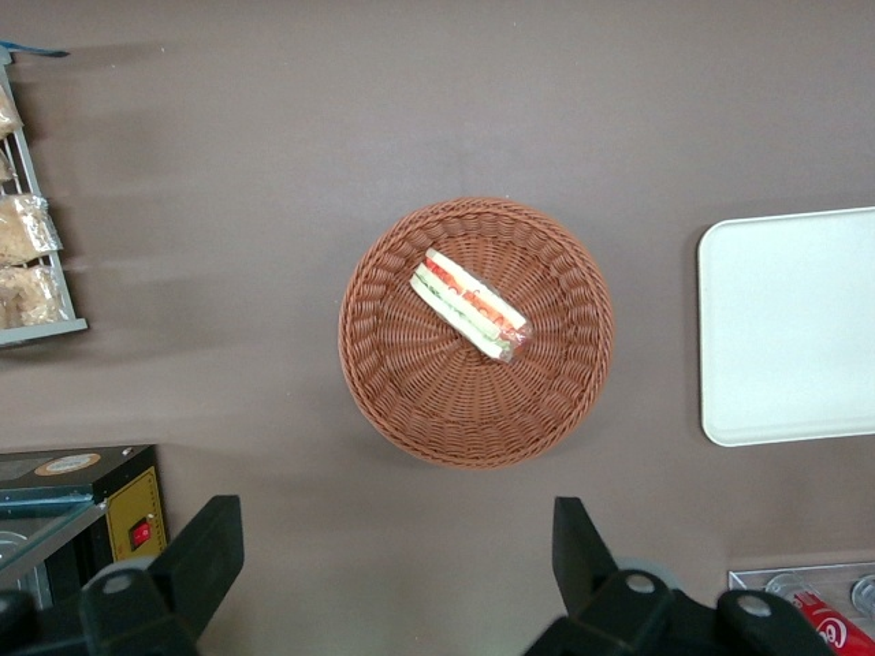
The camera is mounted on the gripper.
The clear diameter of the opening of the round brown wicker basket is 0.274 m.
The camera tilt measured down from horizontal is 83 deg.
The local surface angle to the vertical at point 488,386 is 87 deg.
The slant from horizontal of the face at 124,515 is 89 deg.
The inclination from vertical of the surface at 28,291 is 70 deg.
